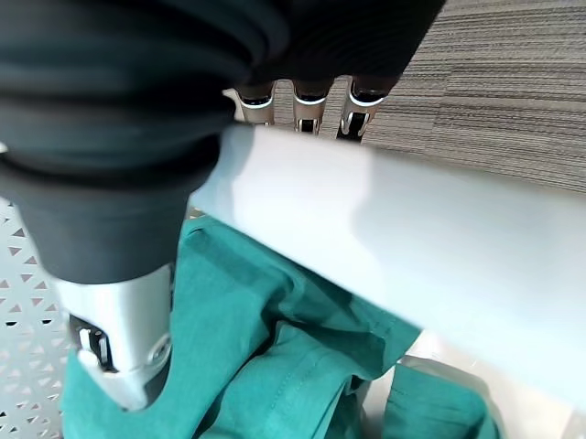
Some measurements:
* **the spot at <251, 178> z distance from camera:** 9.0cm
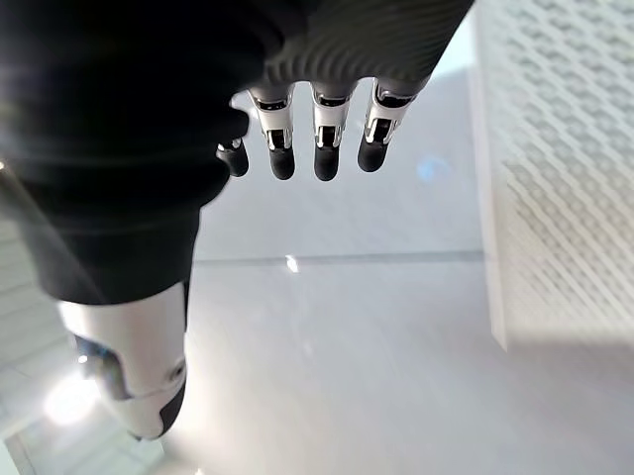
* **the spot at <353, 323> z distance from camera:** 94.3cm
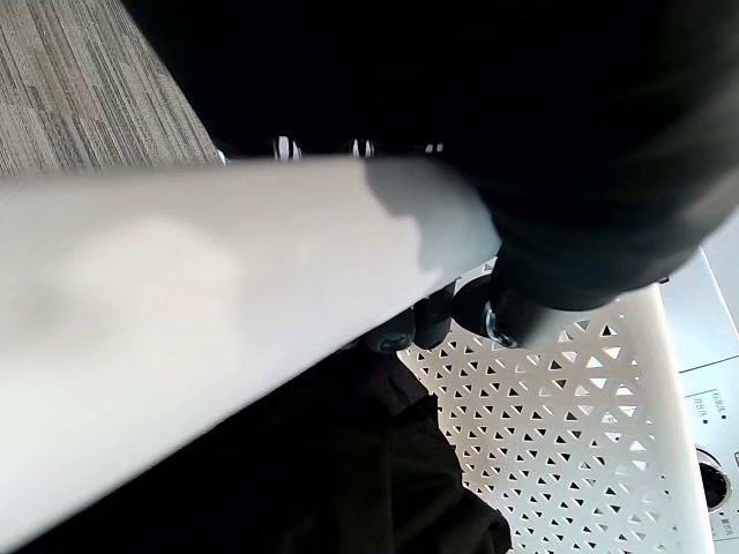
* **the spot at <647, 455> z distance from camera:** 18.0cm
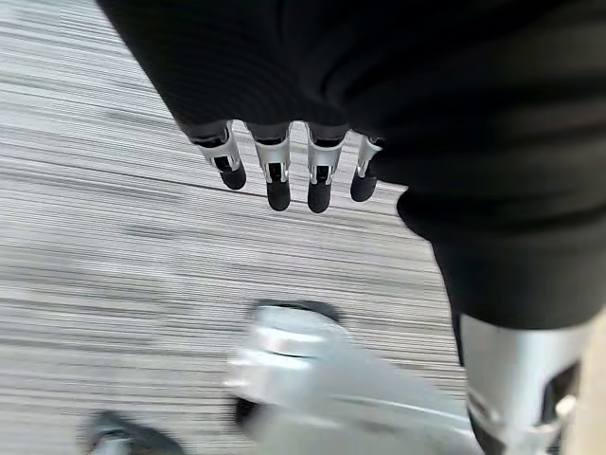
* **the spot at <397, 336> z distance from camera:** 61.4cm
